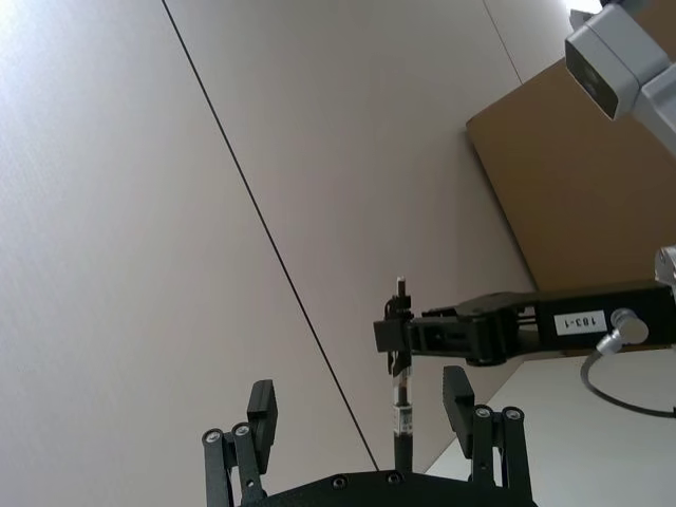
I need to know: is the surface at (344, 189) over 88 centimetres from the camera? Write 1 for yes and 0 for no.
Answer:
0
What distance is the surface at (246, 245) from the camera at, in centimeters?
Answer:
56.1 centimetres
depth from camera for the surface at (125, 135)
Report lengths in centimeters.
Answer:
50.2 centimetres
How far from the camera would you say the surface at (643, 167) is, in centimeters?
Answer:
70.8 centimetres
